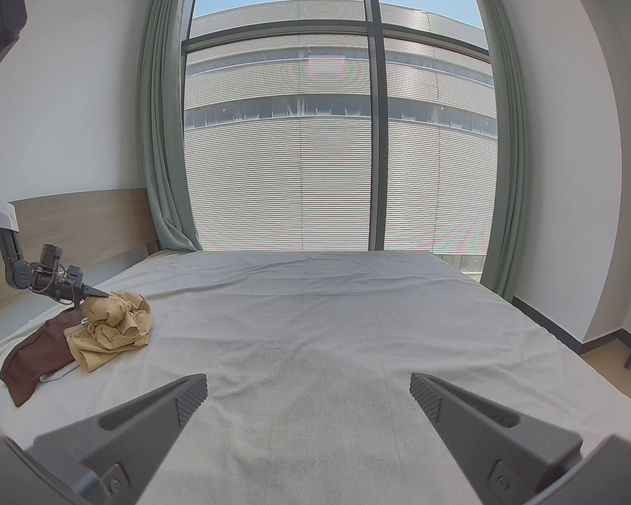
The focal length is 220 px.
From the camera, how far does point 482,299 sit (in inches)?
29.03

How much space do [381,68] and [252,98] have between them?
891mm

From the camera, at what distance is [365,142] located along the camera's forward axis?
1.439 m

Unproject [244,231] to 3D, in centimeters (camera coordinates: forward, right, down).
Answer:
(152.6, -50.3, -15.2)

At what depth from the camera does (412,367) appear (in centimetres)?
42.7

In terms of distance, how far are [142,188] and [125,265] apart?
1.824ft

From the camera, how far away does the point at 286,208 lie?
1512mm

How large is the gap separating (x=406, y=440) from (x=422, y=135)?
1631 mm

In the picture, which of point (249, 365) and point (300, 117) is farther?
point (300, 117)

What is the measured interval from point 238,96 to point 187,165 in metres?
0.604

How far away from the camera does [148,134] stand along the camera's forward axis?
116.7 centimetres

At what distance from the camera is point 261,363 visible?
0.454 m

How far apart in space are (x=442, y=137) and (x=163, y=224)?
2.009 metres

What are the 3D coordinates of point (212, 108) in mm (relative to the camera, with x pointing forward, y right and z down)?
(1314, -718, -1028)

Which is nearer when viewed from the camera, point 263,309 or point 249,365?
point 249,365

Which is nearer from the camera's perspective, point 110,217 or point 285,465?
point 285,465

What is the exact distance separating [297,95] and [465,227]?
1.519 metres

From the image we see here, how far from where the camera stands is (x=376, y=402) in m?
0.347

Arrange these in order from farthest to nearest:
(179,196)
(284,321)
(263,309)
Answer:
(179,196)
(263,309)
(284,321)

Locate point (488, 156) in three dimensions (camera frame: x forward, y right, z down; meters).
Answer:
(1.326, 1.285, -0.729)

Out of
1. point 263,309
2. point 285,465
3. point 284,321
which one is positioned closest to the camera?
point 285,465

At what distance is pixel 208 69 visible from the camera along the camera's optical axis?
1.250 m

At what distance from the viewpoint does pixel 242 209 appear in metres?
1.489
